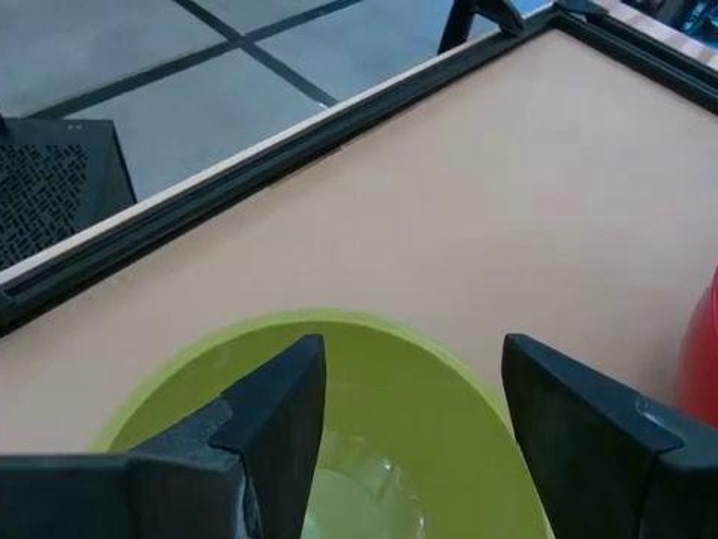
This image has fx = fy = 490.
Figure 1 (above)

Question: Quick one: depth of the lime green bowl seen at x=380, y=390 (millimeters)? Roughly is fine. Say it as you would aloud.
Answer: Two hundred fifty-six millimetres.

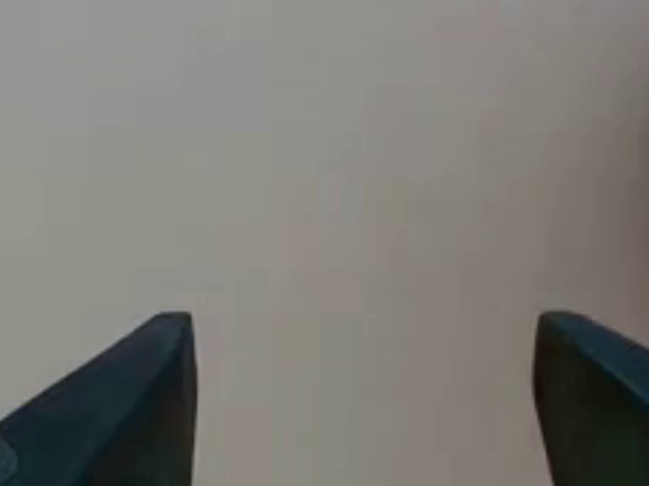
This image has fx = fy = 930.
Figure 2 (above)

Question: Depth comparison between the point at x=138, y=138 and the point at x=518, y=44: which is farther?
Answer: The point at x=518, y=44.

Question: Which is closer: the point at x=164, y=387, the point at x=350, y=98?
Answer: The point at x=164, y=387.

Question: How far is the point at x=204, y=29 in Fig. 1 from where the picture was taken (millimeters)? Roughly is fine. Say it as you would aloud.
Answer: Two thousand two hundred fifty-two millimetres.

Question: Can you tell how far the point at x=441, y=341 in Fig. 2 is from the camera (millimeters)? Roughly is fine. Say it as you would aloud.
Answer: Two hundred seventy-eight millimetres.

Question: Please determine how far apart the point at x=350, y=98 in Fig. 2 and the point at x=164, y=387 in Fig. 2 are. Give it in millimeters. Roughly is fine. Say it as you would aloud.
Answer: Two hundred twenty-four millimetres.

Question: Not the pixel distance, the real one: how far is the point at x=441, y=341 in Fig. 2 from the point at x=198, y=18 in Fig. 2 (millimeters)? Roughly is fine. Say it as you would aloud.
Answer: One hundred twenty-nine millimetres.

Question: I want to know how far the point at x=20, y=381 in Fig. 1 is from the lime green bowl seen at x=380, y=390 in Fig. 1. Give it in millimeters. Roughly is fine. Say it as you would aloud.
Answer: Two hundred twelve millimetres.

